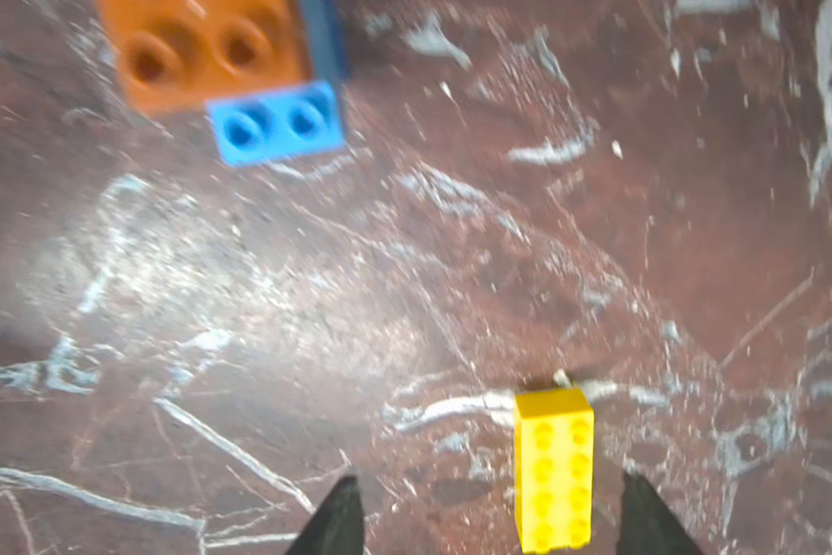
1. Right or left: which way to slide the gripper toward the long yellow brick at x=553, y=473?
right
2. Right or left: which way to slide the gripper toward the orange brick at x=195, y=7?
left
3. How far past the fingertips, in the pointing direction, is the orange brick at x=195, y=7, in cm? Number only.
3.6
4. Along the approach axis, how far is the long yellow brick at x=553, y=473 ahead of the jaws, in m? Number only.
0.090
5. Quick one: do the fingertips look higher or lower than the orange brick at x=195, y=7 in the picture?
lower
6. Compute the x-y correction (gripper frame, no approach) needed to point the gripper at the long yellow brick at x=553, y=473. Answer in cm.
2.7 right, 10.8 down
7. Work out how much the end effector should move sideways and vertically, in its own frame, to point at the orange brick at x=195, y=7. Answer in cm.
5.5 left, 7.7 up
